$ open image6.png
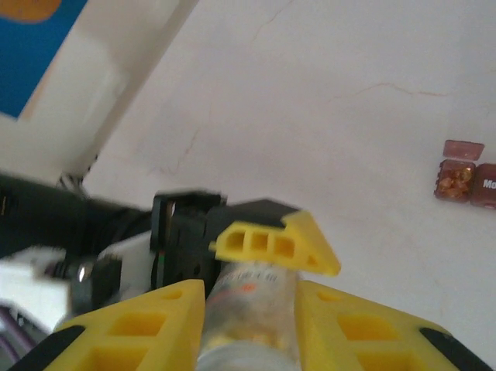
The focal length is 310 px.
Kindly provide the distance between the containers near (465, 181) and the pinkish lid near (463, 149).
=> 1.5 inches.
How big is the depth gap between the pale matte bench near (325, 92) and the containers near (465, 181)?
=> 4.6 inches.
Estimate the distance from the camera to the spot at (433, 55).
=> 13.4 inches.
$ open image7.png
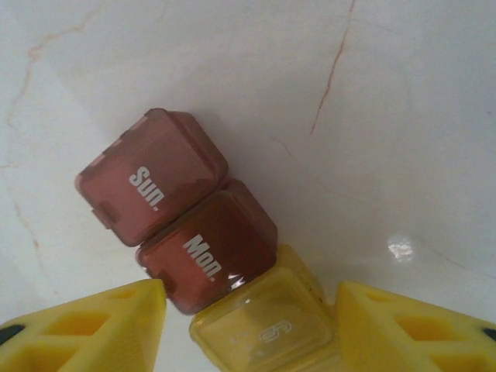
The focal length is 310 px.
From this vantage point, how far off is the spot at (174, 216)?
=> 3.5 inches.
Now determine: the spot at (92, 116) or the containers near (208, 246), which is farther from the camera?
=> The spot at (92, 116).
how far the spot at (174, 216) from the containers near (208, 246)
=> 0.5 inches.
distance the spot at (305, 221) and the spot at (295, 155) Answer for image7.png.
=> 0.9 inches.
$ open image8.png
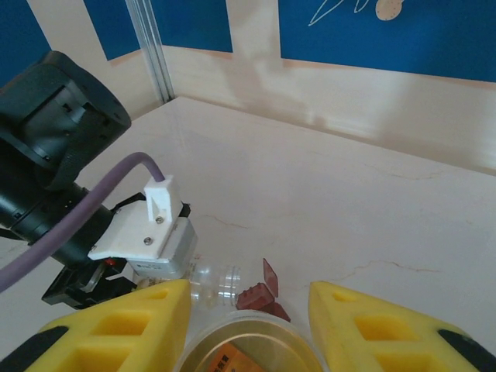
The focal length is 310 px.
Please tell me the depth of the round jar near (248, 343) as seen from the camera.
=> 3.7 inches.
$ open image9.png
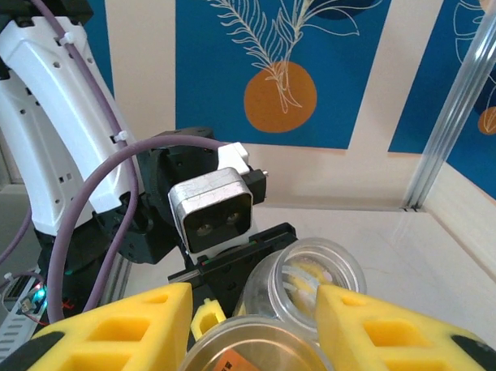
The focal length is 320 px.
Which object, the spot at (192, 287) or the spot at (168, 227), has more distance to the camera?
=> The spot at (168, 227).
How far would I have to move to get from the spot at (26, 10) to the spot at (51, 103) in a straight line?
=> 3.0 inches.
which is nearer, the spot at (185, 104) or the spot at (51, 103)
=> The spot at (51, 103).
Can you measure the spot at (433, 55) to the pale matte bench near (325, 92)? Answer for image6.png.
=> 4.9 inches.
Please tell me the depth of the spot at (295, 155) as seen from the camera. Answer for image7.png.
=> 4.0 inches.
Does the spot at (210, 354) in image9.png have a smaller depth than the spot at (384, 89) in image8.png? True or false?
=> True.
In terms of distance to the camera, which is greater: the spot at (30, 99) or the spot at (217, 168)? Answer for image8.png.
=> The spot at (217, 168).
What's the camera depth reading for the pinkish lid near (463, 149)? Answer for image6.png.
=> 10.2 inches.
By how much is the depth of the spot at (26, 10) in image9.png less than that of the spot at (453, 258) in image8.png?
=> 3.3 inches.
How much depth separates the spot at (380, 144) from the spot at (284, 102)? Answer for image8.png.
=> 3.6 inches.
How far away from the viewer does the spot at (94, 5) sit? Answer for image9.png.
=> 22.0 inches.
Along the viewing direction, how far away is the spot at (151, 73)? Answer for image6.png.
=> 23.6 inches.
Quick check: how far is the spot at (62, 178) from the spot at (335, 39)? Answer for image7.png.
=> 4.3 inches.
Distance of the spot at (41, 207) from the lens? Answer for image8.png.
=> 8.5 inches.
